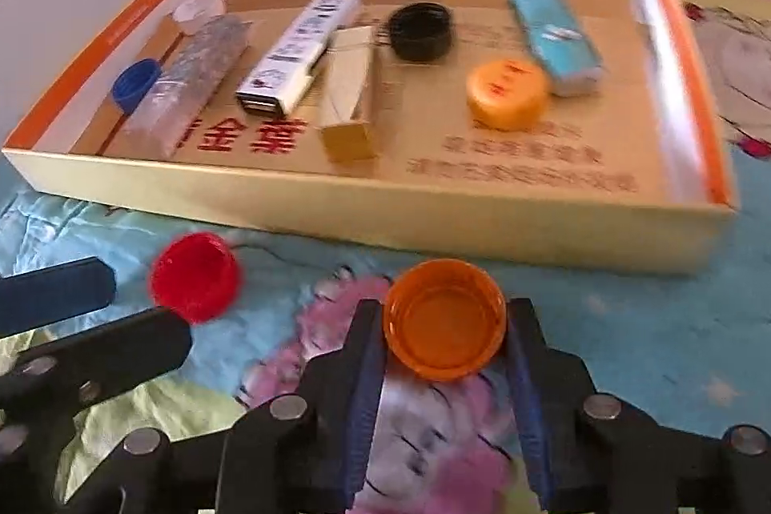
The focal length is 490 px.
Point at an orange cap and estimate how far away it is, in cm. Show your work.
Pixel: (445, 311)
Edge pixels: (383, 320), (505, 320)
Apparent size = 505 - 383 = 122 px
Real size ≈ 2.9 cm
Depth = focal length · real size / apparent size = 490 · 2.9 / 122 = 11.6 cm
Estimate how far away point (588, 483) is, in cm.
6.5
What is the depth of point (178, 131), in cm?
19.4
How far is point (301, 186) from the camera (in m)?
0.134
